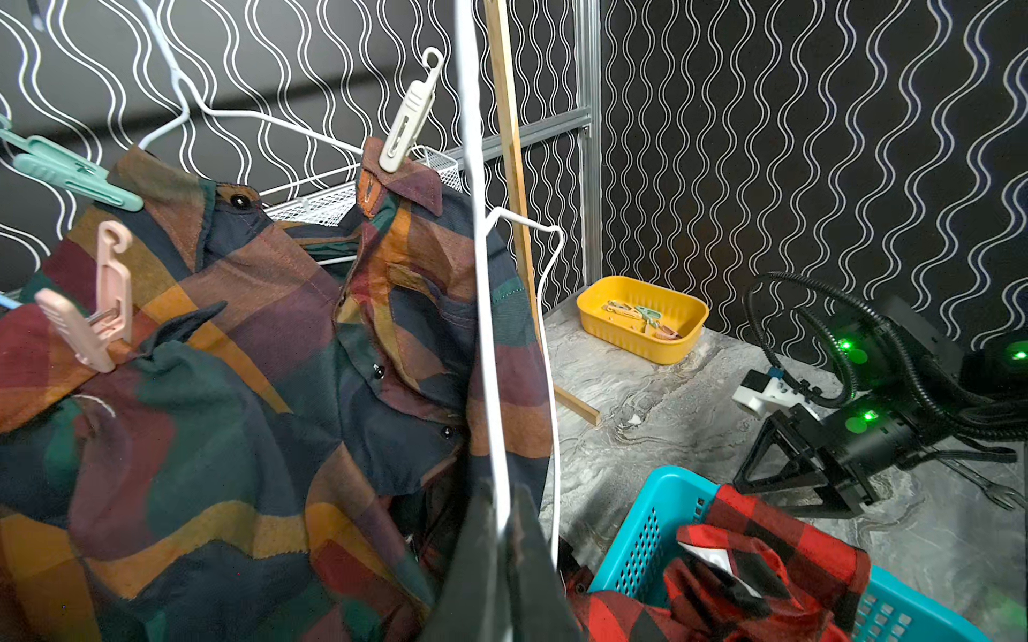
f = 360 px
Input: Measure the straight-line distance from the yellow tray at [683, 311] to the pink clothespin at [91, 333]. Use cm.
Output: 81.2 cm
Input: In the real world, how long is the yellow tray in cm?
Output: 25.7 cm
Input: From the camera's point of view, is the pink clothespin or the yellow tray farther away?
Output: the yellow tray
